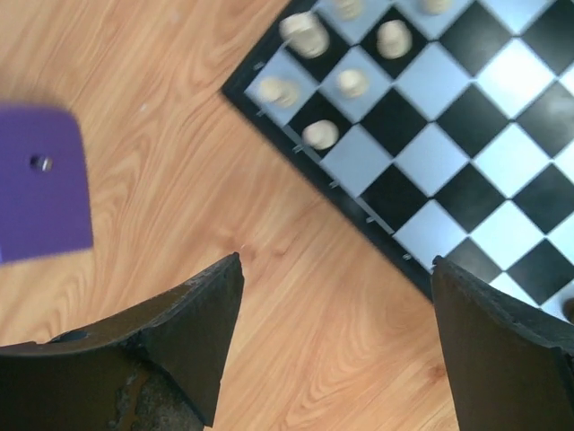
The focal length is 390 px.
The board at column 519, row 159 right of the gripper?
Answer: Yes
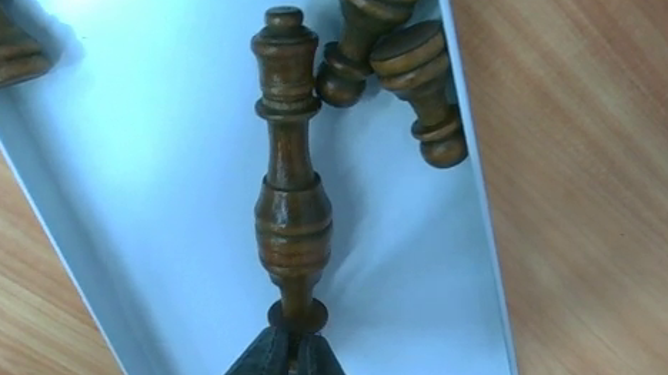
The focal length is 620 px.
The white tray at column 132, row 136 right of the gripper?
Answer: No
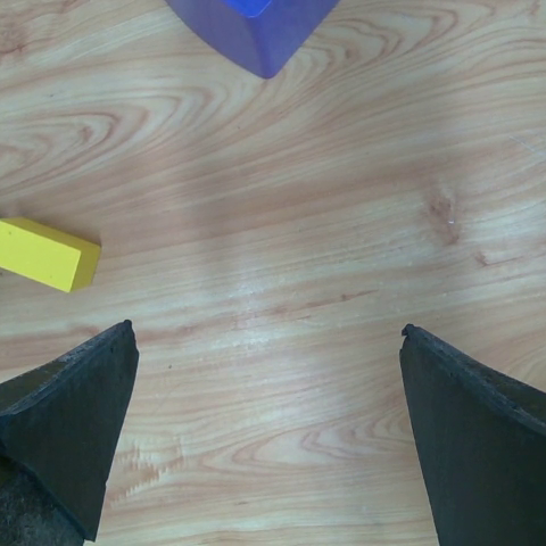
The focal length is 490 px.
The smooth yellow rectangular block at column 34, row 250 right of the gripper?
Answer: No
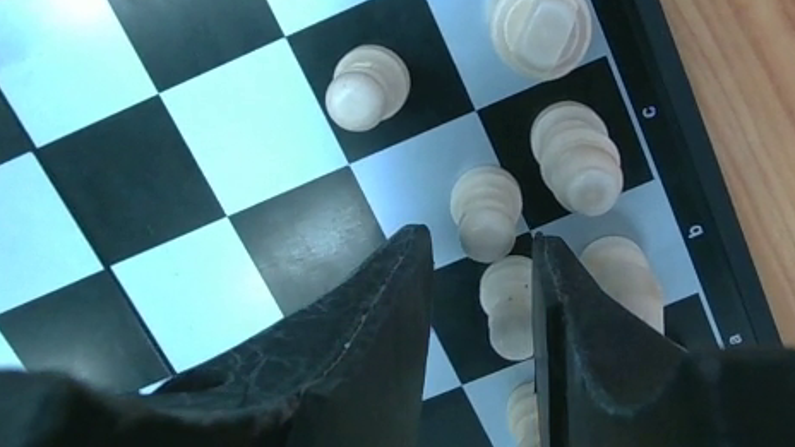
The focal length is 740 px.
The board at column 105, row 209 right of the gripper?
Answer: No
